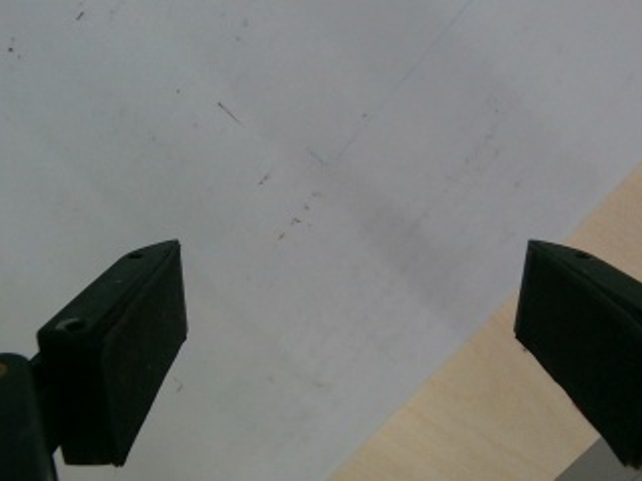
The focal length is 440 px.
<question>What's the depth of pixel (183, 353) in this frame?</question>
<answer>Around 9.7 in</answer>
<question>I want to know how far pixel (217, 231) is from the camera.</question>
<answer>Around 9.3 in</answer>
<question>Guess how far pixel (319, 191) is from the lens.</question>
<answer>Around 9.2 in</answer>
